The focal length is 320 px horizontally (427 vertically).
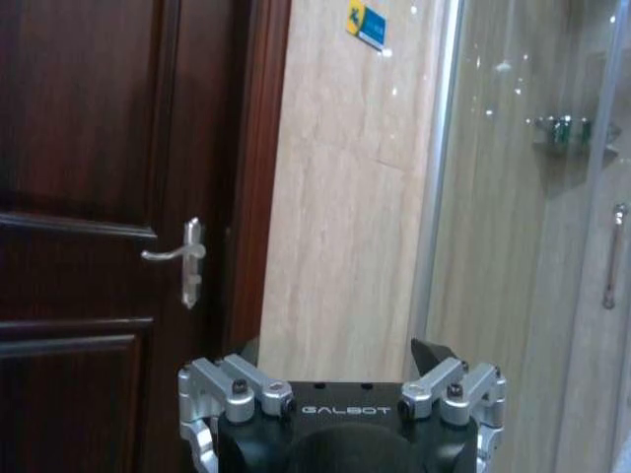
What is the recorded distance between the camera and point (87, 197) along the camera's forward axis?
0.582 metres

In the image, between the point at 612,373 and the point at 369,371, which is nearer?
the point at 612,373

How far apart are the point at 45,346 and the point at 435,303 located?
90.0 cm

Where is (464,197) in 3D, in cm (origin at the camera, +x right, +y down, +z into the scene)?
(40.0, -8.4, 89.0)

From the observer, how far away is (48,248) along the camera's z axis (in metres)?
0.555

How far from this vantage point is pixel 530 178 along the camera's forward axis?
755mm

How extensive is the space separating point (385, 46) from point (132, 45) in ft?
1.894

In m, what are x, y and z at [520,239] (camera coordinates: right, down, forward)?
(0.475, 0.004, 0.762)

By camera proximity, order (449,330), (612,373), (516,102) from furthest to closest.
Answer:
(449,330) > (516,102) > (612,373)

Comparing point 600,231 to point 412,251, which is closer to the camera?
point 600,231

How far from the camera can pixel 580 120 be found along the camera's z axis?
0.685m

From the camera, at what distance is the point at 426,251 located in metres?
0.945

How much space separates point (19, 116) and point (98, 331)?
302 mm

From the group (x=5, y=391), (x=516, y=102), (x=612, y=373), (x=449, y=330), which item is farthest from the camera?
(x=449, y=330)

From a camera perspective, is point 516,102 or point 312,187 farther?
point 516,102

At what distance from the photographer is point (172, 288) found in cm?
67.2

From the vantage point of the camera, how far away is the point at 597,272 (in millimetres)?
640

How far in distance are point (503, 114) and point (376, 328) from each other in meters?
0.535

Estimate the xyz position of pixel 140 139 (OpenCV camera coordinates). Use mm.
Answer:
(-351, -144, 621)

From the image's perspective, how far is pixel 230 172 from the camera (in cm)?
67.2

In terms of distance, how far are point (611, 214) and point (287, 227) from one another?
2.148 ft

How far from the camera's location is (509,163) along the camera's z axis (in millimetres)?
800

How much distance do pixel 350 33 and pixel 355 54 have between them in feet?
0.120
